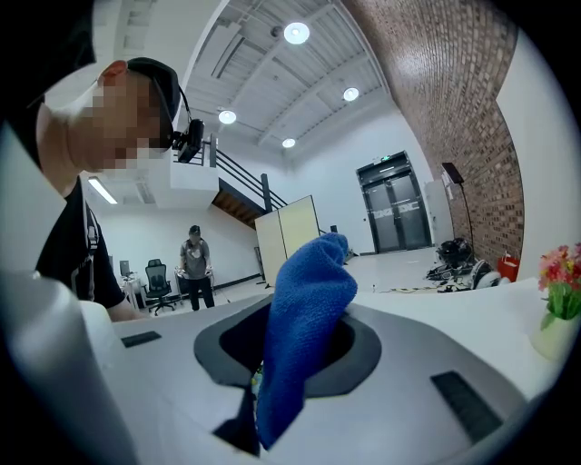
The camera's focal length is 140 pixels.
Query: Compute the depth of the point at (x=264, y=137) in camera coordinates.
Result: 5.34 meters.
Query: What's the range from the camera to the point at (x=411, y=236)?
Result: 3.73 meters.
Query: Find the depth of the point at (x=285, y=217).
Result: 3.07 meters.
Query: Which one is closer up, the point at (x=243, y=139) or the point at (x=380, y=160)?
Result: The point at (x=380, y=160).
Query: At what distance from the camera does the point at (x=267, y=216) appear?
Result: 3.46 meters.
Query: How much is the distance from the point at (x=243, y=139) to the point at (x=245, y=113)?
Result: 1.11 meters.
Query: Distance of the point at (x=245, y=113) from the lens?
Result: 4.10 meters.
